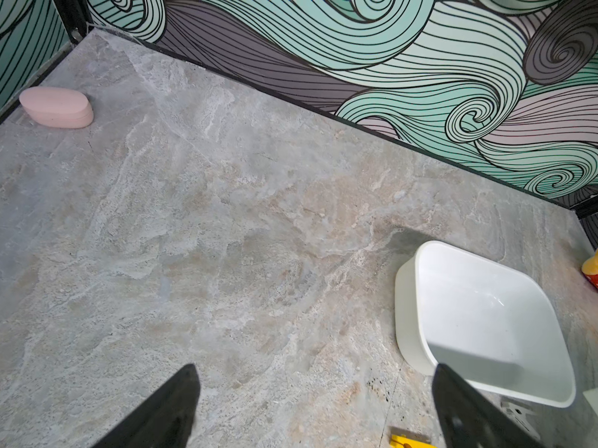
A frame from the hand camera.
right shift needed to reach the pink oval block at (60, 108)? Nope
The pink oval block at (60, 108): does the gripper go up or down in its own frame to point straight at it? Shift up.
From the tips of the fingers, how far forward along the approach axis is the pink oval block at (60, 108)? That'd be 258mm.
